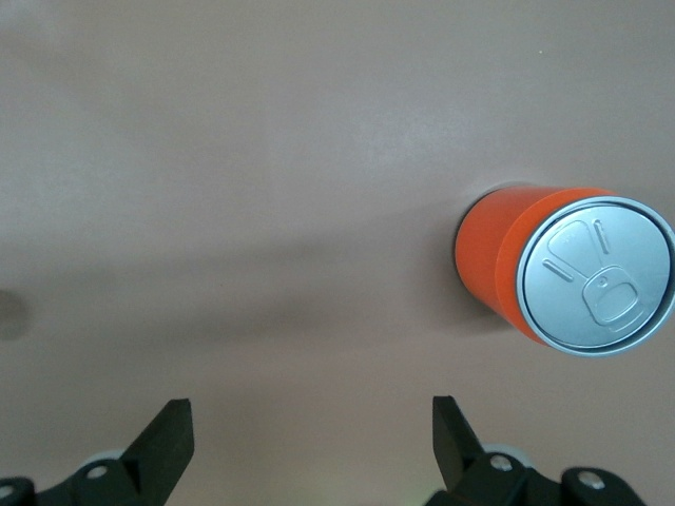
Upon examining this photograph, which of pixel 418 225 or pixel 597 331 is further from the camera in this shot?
pixel 418 225

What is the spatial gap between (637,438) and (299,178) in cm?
68.4

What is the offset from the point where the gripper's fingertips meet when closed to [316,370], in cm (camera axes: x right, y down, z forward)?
(-2.6, 12.3, 48.0)

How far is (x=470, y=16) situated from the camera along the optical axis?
0.545 m

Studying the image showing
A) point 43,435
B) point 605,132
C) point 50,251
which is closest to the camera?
point 605,132

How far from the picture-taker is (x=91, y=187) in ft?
1.948

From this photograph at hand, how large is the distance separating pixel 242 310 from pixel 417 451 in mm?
369

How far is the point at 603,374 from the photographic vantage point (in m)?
0.640

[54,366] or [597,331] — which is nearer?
[597,331]

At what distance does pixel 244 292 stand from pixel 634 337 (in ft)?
1.625

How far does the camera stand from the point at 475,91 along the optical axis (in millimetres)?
563

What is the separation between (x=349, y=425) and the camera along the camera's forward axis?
0.661 m

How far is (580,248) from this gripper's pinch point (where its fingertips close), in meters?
0.352

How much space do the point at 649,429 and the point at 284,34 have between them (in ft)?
2.716

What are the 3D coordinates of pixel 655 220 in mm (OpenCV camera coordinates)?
(312, -34, 400)

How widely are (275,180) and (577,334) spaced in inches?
16.68

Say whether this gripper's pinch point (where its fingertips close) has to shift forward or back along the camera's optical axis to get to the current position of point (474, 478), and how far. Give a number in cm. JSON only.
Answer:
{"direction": "back", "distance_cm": 6.0}

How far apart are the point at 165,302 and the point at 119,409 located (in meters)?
0.204

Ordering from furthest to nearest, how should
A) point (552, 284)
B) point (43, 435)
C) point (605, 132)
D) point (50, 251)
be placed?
point (43, 435) > point (50, 251) > point (605, 132) > point (552, 284)

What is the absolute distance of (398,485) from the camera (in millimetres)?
681

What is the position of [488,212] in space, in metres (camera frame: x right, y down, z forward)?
(0.190, -0.054, 0.520)

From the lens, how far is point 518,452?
2.183 feet

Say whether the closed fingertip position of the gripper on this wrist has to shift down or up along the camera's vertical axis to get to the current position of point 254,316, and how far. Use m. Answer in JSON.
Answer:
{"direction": "down", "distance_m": 0.036}

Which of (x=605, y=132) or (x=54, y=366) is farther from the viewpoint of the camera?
(x=54, y=366)

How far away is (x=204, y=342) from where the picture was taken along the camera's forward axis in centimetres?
63.6

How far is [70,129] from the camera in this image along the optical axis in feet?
1.898

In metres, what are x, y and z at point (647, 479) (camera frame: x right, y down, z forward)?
(0.508, 0.372, 0.671)
